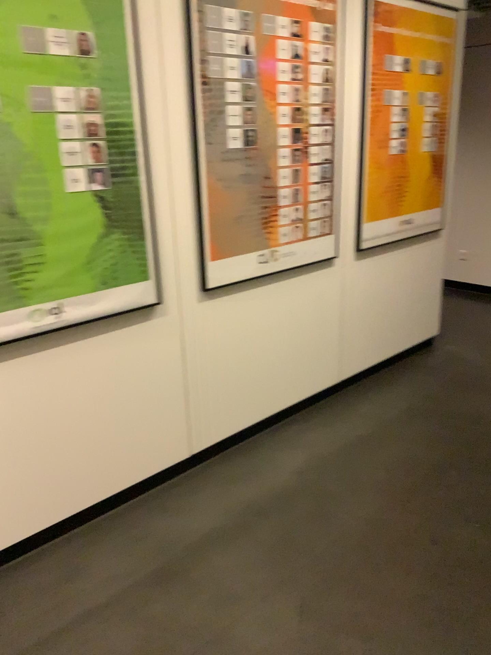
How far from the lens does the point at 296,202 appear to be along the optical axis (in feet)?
8.70

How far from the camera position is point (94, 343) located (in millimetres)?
2062

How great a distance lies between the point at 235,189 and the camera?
236 centimetres

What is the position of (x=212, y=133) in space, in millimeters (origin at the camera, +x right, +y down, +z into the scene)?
(-130, -759, 2219)

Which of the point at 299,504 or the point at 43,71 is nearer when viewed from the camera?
the point at 43,71

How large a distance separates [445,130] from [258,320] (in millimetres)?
1871

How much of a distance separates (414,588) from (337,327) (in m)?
1.56

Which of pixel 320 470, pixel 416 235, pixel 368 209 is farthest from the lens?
pixel 416 235

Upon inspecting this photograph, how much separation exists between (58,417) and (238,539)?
32.4 inches

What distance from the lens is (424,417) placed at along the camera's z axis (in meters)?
2.96

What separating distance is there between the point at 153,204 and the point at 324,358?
146 centimetres

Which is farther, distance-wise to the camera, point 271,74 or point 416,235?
point 416,235

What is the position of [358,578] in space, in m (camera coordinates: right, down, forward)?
(0.39, 0.89, 1.89)

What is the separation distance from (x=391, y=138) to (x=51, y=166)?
6.64 ft

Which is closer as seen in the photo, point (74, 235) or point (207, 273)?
point (74, 235)

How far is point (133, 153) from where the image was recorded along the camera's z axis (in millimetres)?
1989

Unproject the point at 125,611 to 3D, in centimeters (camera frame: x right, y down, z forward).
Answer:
(-39, 95, 179)

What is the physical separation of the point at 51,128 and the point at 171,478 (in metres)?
1.53

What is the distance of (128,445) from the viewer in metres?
2.28

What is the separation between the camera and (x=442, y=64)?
3.30 m

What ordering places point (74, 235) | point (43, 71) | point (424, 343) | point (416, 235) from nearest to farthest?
point (43, 71) → point (74, 235) → point (416, 235) → point (424, 343)

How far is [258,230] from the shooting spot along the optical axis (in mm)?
2510

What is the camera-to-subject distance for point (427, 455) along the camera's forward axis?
259 cm
